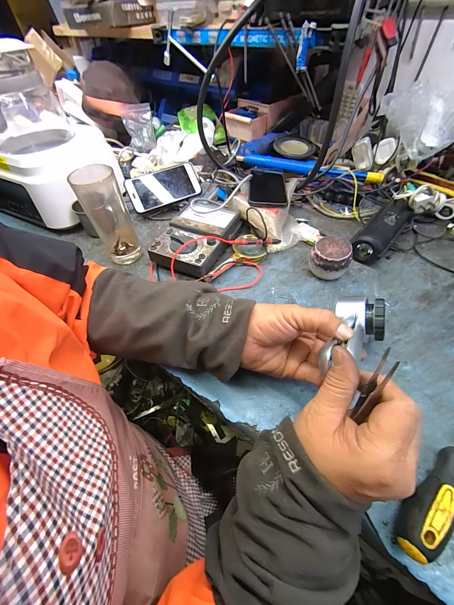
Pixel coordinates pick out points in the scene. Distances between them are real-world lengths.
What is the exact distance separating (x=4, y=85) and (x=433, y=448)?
0.801 metres

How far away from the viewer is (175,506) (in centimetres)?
30.6

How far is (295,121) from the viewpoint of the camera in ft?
2.216

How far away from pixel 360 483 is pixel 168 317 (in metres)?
0.217

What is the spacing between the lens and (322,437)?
7.29 inches

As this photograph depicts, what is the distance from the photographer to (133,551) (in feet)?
0.761

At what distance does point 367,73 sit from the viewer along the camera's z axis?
0.475 metres

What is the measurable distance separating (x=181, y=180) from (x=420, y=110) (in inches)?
18.69

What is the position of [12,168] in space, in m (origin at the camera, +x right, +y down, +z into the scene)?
(-0.398, -0.248, 0.459)

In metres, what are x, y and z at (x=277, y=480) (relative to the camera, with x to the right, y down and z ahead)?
(0.042, 0.148, 0.198)

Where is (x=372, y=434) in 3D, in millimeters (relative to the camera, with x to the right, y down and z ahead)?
(100, 91, 166)

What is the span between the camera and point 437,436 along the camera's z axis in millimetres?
266

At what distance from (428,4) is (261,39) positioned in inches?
13.45

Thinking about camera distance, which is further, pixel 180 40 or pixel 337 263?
pixel 180 40

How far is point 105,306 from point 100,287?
2.8 cm

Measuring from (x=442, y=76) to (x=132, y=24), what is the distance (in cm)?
79.3

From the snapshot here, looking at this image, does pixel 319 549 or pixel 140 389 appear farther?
pixel 140 389

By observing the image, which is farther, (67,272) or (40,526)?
(67,272)

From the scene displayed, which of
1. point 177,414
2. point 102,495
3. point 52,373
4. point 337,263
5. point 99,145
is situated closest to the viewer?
point 102,495

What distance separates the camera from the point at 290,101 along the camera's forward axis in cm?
67.9

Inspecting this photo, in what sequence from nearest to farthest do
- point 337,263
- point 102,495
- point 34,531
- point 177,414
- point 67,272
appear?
point 34,531
point 102,495
point 67,272
point 337,263
point 177,414

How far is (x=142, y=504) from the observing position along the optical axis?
26.4 centimetres

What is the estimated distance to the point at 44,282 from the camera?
9.53 inches
